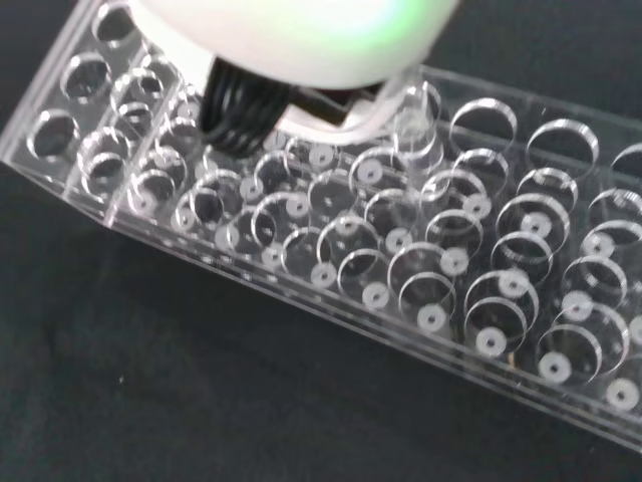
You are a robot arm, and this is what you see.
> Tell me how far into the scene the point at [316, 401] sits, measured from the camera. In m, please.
0.244 metres
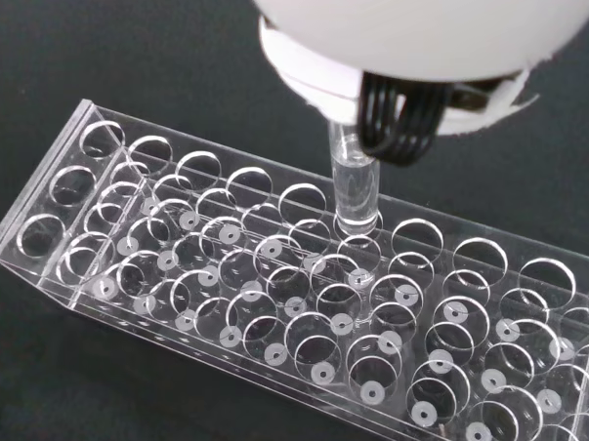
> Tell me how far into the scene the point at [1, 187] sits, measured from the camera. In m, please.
0.343 metres
